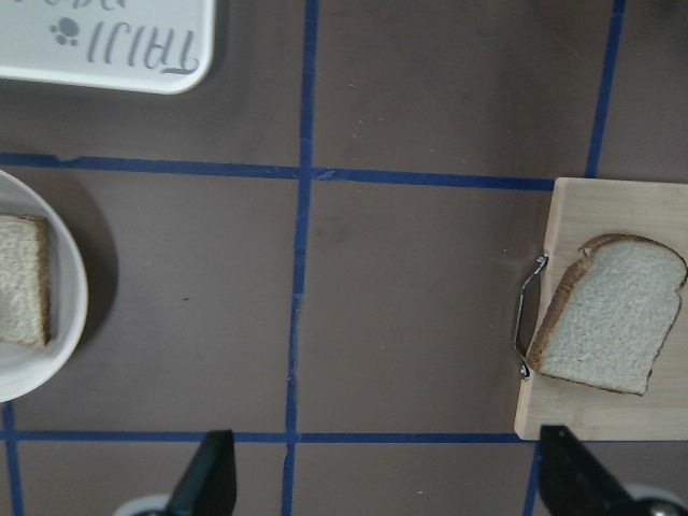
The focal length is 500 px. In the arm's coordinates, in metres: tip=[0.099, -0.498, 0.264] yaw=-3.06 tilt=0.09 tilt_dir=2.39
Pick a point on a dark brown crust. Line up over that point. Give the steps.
Dark brown crust: at (582, 266)
Spot straight below the gripper: (340, 270)
Error right in the image ~ 0.197 m
Error up in the image ~ 0.001 m
Image right, in the arm's axes = (cos(yaw), sin(yaw)) = (cos(-3.06), sin(-3.06)) = (-0.997, -0.082)
Image up, in the arm's axes = (-sin(yaw), cos(yaw)) = (0.082, -0.997)
Move = error right * image right + error up * image up = 0.197 * (-0.997, -0.082) + 0.001 * (0.082, -0.997) = (-0.196, -0.017) m
Target = tip + move = (0.099, -0.498) + (-0.196, -0.017) = (-0.097, -0.515) m
Length of the move = sqrt((-0.196)**2 + (-0.017)**2) = 0.197 m
Lined up before moving (within 0.02 m)? 0.197 >= 0.02, so no
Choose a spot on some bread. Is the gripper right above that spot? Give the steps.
Bread: at (615, 305)
Spot straight below the gripper: (340, 270)
Error right in the image ~ 0.228 m
Error up in the image ~ -0.034 m
Image right, in the arm's axes = (cos(yaw), sin(yaw)) = (cos(-3.06), sin(-3.06)) = (-0.997, -0.082)
Image up, in the arm's axes = (-sin(yaw), cos(yaw)) = (0.082, -0.997)
Move = error right * image right + error up * image up = 0.228 * (-0.997, -0.082) + (-0.034) * (0.082, -0.997) = (-0.230, 0.015) m
Target = tip + move = (0.099, -0.498) + (-0.230, 0.015) = (-0.131, -0.483) m
Length of the move = sqrt((-0.230)**2 + 0.015**2) = 0.230 m
Lined up (within 0.02 m)? 0.230 >= 0.02, so no
